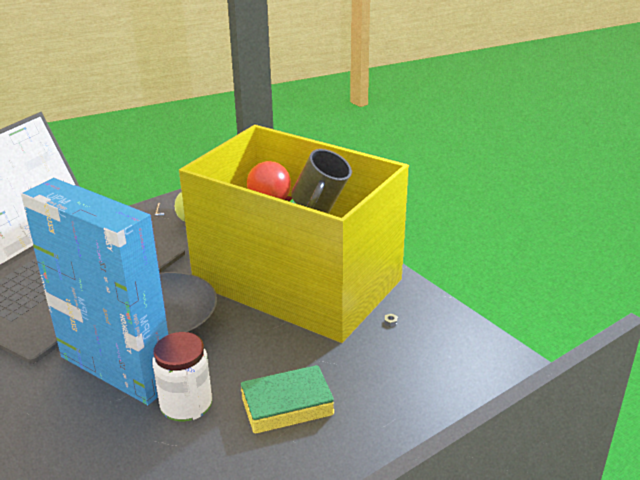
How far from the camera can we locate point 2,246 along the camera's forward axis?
135.4cm

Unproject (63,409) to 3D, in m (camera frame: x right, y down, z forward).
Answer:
(-0.358, 0.237, 1.076)

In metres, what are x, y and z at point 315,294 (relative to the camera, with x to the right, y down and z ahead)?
(-0.007, 0.083, 1.171)

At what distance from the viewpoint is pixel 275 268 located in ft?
3.913

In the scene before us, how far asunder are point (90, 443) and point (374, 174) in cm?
59.0

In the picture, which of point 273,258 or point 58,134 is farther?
point 58,134

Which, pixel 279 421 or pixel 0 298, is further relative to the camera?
pixel 0 298

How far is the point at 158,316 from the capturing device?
104.0 centimetres

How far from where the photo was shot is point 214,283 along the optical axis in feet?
4.241

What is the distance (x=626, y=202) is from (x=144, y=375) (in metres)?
2.206

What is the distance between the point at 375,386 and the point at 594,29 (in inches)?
155.83

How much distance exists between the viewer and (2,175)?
53.84 inches

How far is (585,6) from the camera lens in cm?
436.3

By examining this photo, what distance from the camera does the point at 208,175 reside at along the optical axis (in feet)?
4.162

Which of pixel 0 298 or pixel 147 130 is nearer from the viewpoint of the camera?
pixel 0 298

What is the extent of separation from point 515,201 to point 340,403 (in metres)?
1.876

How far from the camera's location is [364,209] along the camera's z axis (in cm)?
112.0
